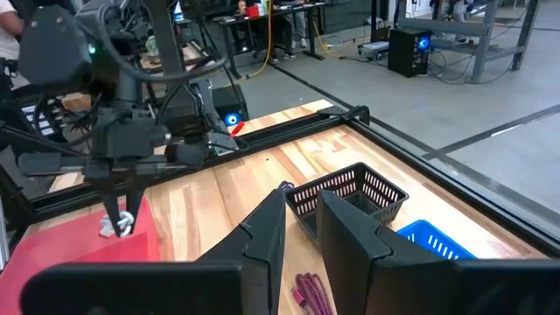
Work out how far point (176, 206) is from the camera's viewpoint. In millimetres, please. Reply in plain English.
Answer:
Relative to the camera, point (176, 206) sits at a depth of 546 millimetres.
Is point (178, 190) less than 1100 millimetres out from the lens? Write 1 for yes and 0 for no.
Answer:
1
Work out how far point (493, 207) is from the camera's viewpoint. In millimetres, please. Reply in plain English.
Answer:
From where the picture was taken, point (493, 207) is about 414 millimetres away.
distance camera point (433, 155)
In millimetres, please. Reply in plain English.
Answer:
Point (433, 155) has a depth from the camera of 2009 millimetres.
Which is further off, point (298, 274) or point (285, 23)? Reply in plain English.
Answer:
Looking at point (298, 274) and point (285, 23), the one further back is point (285, 23).
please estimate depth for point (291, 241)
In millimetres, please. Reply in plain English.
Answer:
Along the camera's viewing axis, point (291, 241) is 433 millimetres out.
